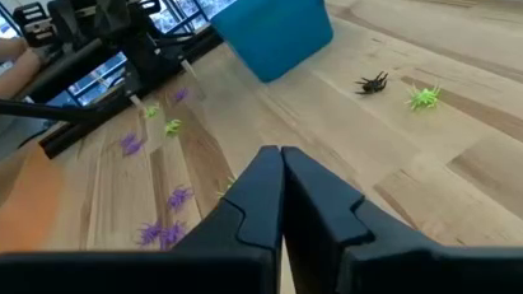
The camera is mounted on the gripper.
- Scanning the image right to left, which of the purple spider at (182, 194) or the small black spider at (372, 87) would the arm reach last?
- the purple spider
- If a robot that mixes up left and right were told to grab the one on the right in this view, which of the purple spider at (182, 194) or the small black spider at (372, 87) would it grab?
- the purple spider
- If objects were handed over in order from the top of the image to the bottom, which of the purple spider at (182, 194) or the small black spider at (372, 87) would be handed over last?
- the purple spider
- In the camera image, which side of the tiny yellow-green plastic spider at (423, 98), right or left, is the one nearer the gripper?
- left
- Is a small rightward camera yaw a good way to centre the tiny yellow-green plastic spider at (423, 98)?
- yes
